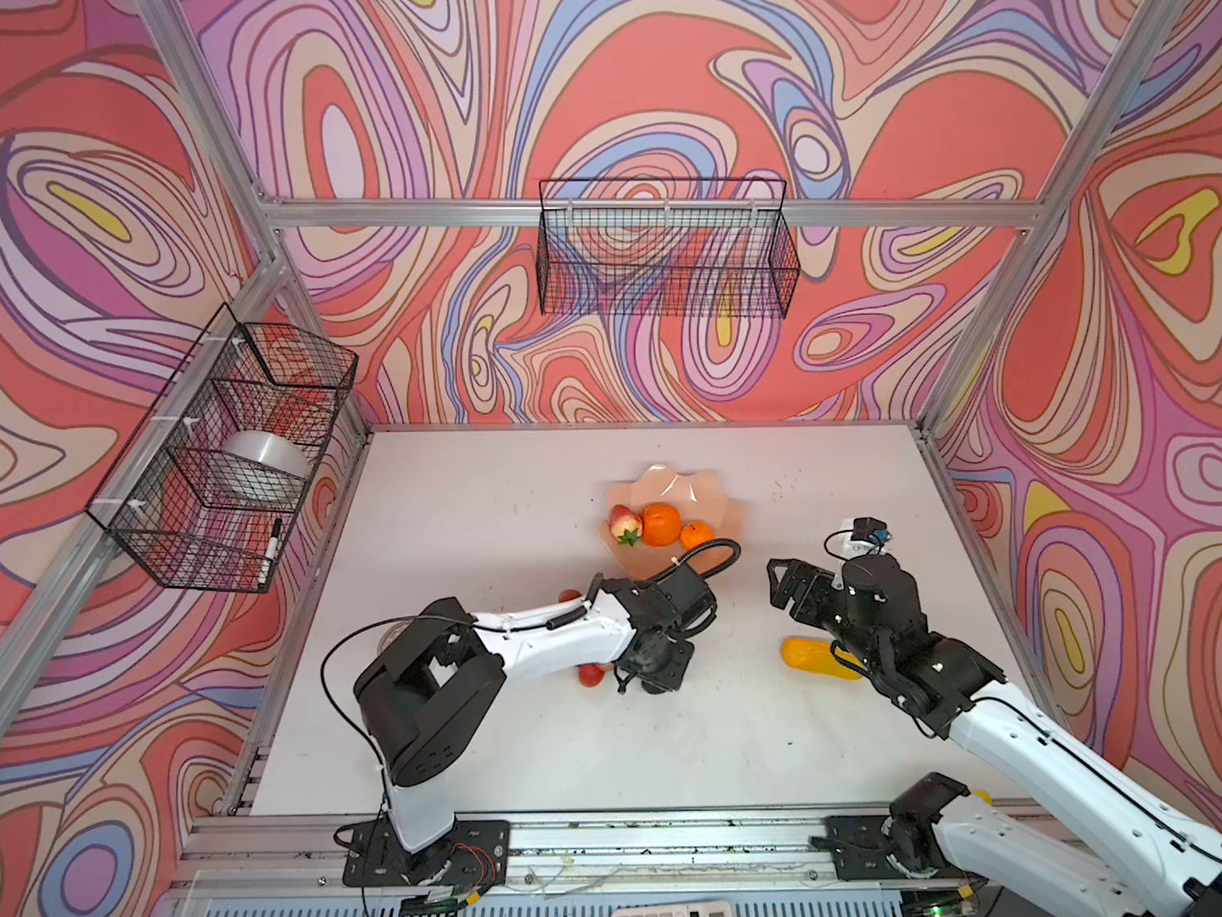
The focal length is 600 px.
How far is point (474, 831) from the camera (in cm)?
75.7
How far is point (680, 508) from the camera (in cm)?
106.6
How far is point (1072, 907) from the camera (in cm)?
50.2
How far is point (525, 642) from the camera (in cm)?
51.2
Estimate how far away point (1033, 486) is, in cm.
96.6
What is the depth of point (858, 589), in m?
0.60
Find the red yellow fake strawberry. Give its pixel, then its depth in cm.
(624, 524), 98.7 cm
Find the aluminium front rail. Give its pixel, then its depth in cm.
(717, 852), 75.9 cm
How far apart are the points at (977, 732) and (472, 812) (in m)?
0.67
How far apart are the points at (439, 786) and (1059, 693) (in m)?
0.92
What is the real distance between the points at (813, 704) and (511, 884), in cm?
47.3
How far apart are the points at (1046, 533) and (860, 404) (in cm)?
43.7
